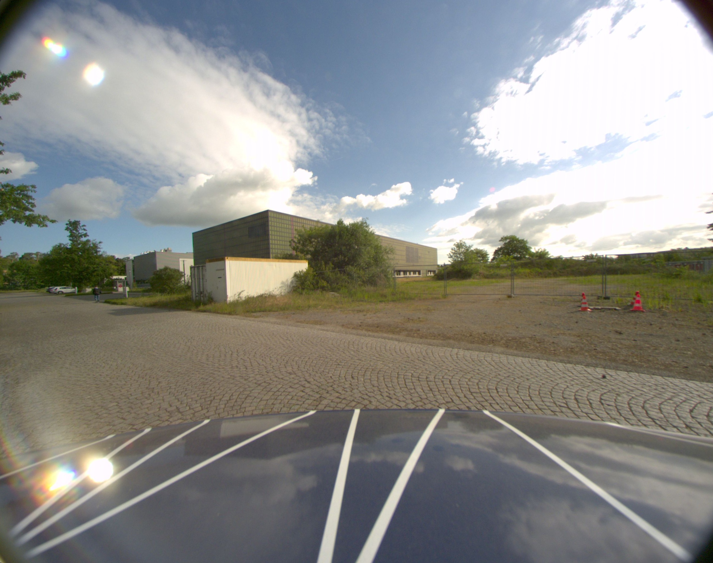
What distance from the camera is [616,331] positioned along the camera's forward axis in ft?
21.2

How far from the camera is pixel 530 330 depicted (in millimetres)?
6825

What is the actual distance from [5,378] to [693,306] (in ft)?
61.9

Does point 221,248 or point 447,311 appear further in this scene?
point 221,248

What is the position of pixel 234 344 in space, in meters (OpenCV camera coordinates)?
(-3.18, 1.53, 6.42)

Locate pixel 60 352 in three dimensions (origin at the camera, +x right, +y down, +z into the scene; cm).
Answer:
(-763, 175, 643)

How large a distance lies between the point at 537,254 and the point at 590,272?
14.8m

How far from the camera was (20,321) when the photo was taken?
13.0 meters

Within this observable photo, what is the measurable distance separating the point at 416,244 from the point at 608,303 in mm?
62346

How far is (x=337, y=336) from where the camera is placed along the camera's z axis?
22.7 ft

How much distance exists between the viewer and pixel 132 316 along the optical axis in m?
12.5

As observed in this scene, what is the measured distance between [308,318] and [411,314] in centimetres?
416

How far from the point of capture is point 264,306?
1257 cm

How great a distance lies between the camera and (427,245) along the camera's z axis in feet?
256

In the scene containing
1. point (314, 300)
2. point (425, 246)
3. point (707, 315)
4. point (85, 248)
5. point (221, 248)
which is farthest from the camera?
point (425, 246)

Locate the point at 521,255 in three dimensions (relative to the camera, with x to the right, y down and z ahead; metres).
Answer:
(49.52, -8.72, 75.90)

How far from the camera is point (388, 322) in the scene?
8636 mm

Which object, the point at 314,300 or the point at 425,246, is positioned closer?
the point at 314,300

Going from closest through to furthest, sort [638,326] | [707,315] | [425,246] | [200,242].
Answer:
[638,326] < [707,315] < [200,242] < [425,246]

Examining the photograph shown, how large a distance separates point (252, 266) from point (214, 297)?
2791 millimetres

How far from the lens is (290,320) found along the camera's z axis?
968 cm

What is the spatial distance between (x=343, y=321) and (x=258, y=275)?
342 inches

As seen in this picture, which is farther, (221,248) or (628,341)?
(221,248)
